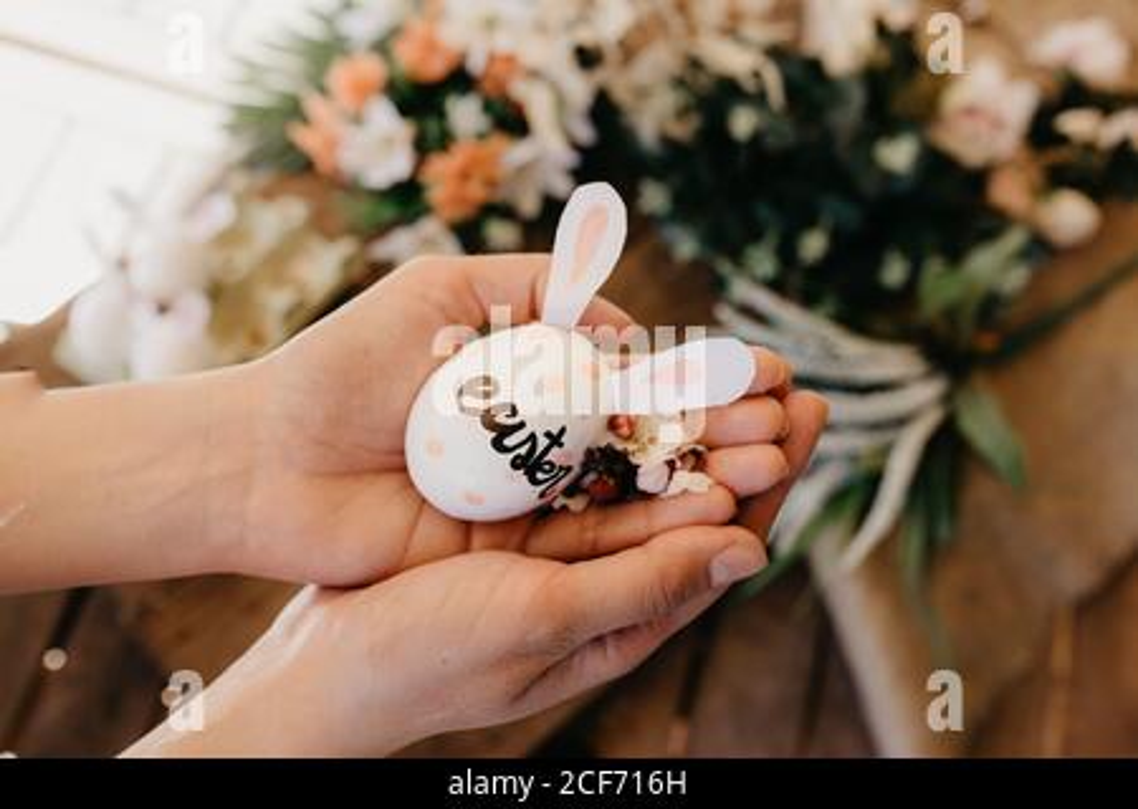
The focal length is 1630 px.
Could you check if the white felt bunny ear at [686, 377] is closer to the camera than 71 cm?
Yes.

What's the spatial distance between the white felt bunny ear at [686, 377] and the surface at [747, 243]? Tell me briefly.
roughly 22.4 cm

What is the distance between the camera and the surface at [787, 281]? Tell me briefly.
It's about 66.0 cm away.

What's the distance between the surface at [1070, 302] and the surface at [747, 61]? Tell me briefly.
My estimate is 16.4 cm.

